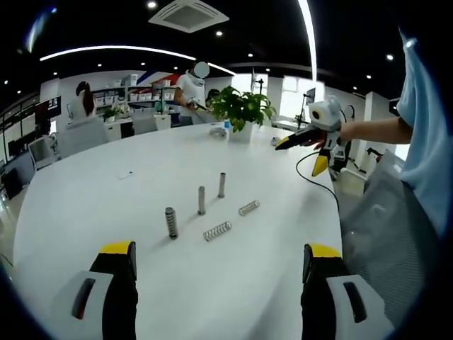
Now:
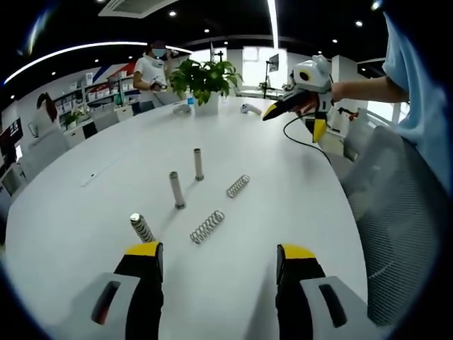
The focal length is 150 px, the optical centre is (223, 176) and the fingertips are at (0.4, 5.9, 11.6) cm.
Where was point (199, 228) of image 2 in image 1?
[211, 230]
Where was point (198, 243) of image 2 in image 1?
[208, 241]
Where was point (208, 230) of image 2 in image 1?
[218, 233]
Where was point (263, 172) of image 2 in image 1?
[274, 201]
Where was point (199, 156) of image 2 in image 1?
[223, 179]
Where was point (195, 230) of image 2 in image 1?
[207, 230]
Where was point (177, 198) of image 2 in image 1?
[200, 207]
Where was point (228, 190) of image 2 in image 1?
[240, 209]
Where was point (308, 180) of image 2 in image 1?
[310, 214]
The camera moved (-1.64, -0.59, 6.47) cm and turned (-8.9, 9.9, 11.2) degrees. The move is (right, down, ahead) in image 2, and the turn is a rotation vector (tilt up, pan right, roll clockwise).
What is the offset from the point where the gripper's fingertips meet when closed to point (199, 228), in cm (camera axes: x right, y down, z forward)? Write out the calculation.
Match in image 1: (211, 230)
Lens distortion: too large to triangulate
Estimated depth ≈ 17.9 cm
Right of the camera ≈ -2.9 cm
Down from the camera ≈ 6.6 cm
From the fingertips = (right, down, depth) − fingertips = (-2.9, 6.6, 17.9) − (0.4, 5.9, 11.6) = (-3.3, 0.7, 6.3) cm
Between the fingers? no
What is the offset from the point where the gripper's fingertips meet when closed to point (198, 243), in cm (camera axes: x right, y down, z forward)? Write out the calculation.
Match in image 1: (208, 241)
Lens distortion: small
With the camera's turn undone = (208, 241) rotated by (8.9, -9.9, -11.2) degrees = (193, 220)
Disparity in y = 220 − 243 = -23 px
Pixels from centre = 220 − 176 = 44 px
Depth = (focal length × move down − pixels from centre × move ahead) ÷ disparity = (150 × (-0.59) − 44 × 6.47) ÷ (-23) = (-88.5 − 284.68) ÷ (-23) = -373.18 ÷ (-23) = 16.2 cm
Right of the camera ≈ -2.9 cm
Down from the camera ≈ 8.0 cm
From the fingertips = (right, down, depth) − fingertips = (-2.9, 8.0, 16.2) − (0.4, 5.9, 11.6) = (-3.3, 2.1, 4.6) cm
Between the fingers? no
